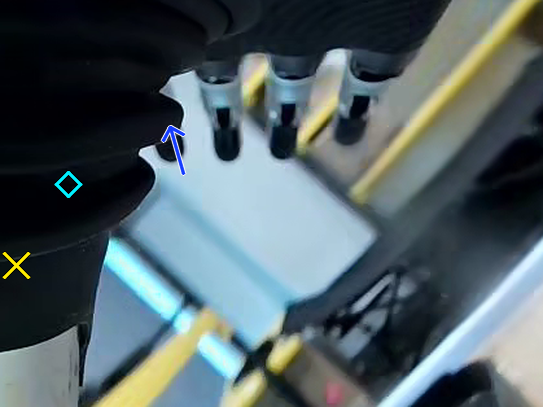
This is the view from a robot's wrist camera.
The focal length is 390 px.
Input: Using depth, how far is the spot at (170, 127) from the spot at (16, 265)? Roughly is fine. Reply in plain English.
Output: Around 0.03 metres.
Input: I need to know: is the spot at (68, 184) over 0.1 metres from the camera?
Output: no
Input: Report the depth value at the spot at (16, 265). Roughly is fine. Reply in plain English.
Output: Depth: 0.06 metres.
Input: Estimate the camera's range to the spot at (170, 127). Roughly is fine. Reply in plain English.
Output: Looks like 0.07 metres.
